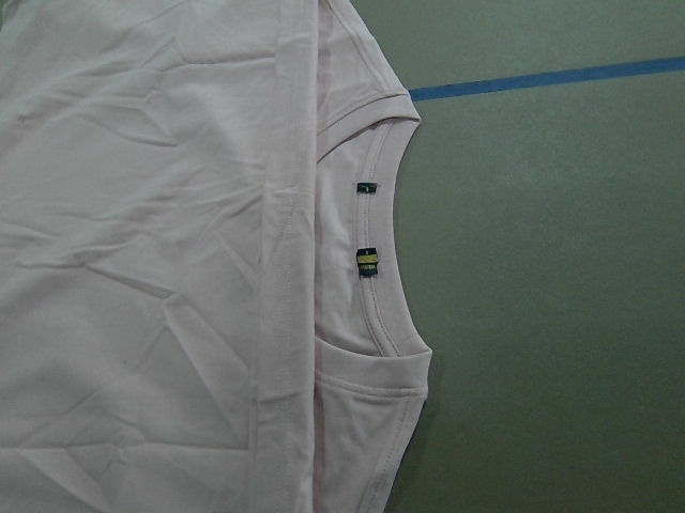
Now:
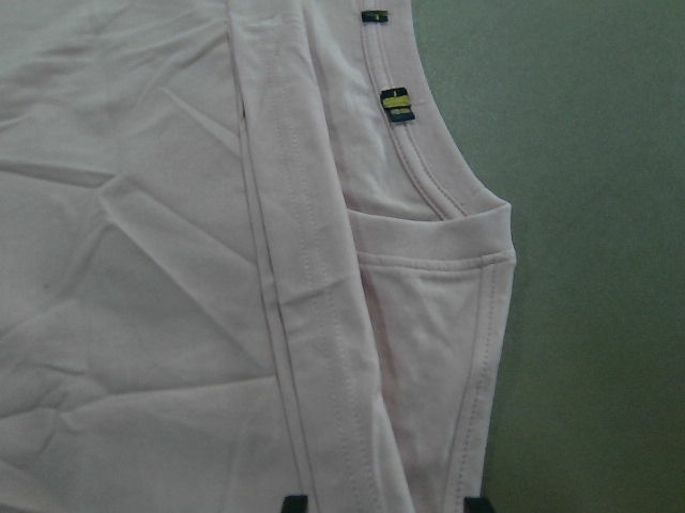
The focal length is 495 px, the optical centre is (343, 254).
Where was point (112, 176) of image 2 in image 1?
[174, 293]
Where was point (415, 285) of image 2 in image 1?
[349, 404]
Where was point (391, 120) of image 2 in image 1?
[360, 273]
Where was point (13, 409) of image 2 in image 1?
[94, 440]
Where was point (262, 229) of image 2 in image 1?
[258, 344]
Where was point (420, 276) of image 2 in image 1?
[353, 397]
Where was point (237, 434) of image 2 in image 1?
[216, 485]
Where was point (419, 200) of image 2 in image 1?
[368, 337]
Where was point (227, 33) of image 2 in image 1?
[261, 196]
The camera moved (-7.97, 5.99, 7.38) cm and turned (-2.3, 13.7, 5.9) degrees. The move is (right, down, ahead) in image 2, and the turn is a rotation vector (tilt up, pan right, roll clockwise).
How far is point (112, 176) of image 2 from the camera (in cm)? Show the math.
In image 1: (174, 293)
Lens distortion: small
Without the rotation = (174, 293) rotated by (2.3, -13.7, -5.9) degrees = (33, 302)
Parallax in y = 302 − 176 = 126 px
Pixels from centre = 302 − 254 = 48 px
Depth = (focal length × move down − pixels from centre × move ahead) ÷ parallax = (495 × 5.99 − 48 × 7.38) ÷ 126 = (2965.05 − 354.24) ÷ 126 = 2610.81 ÷ 126 = 20.7 cm
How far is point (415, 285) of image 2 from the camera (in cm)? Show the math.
In image 1: (349, 404)
Lens distortion: small
Without the rotation = (349, 404) rotated by (2.3, -13.7, -5.9) degrees = (244, 390)
Parallax in x = 244 − 415 = -171 px
Pixels from centre = 244 − 343 = -99 px
Depth = (focal length × move right − pixels from centre × move ahead) ÷ parallax = (495 × (-7.97) − (-99) × 7.38) ÷ (-171) = (-3945.15 − (-730.62)) ÷ (-171) = -3214.53 ÷ (-171) = 18.8 cm
